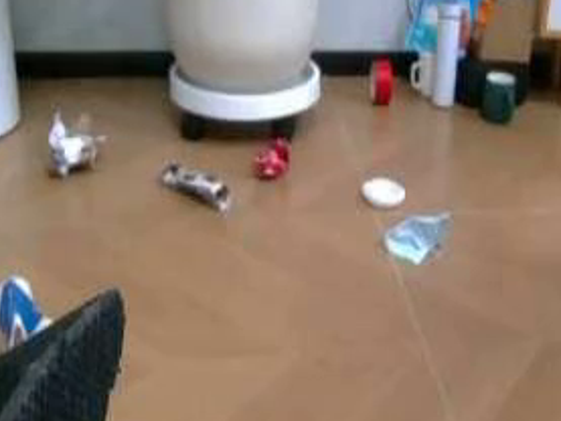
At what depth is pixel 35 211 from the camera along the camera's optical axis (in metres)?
1.375

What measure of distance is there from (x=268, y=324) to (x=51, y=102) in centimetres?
110.5

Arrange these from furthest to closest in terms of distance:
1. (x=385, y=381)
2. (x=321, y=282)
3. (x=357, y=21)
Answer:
(x=357, y=21) > (x=321, y=282) > (x=385, y=381)

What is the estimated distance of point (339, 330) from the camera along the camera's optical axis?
1.045 meters

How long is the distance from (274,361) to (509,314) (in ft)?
1.347

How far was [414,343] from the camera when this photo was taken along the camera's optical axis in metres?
1.018

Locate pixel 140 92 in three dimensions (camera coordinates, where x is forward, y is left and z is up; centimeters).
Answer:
(200.4, 40.3, 25.6)

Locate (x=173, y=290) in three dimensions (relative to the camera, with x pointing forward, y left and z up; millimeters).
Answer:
(1143, 181, -105)

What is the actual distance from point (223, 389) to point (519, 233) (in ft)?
2.284

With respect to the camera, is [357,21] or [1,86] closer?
[1,86]

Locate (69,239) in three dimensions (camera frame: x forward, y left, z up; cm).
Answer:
(128.3, 39.6, -4.5)

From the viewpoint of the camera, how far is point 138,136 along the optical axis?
1707 mm

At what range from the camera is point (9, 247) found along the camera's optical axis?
4.144 feet

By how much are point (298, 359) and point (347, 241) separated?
0.325 meters

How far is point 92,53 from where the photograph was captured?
209.7 cm

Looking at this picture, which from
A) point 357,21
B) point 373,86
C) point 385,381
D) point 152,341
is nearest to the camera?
point 385,381

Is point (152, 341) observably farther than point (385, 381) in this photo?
Yes

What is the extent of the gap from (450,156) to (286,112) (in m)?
0.414

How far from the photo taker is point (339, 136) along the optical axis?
171.5 centimetres

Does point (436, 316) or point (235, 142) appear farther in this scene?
point (235, 142)

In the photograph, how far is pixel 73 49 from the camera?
209.4 centimetres

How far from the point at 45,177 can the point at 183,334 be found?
24.59 inches

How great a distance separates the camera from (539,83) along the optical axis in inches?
82.98
